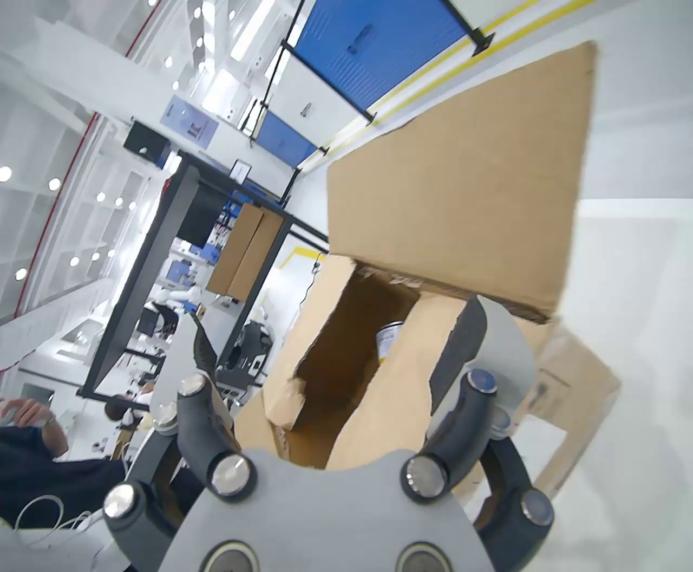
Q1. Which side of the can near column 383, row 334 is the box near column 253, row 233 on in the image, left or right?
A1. Left

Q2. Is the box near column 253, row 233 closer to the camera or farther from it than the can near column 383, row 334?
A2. Farther

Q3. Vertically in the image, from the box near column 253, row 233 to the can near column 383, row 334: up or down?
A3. Down

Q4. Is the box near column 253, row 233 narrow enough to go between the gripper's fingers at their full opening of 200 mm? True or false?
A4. True

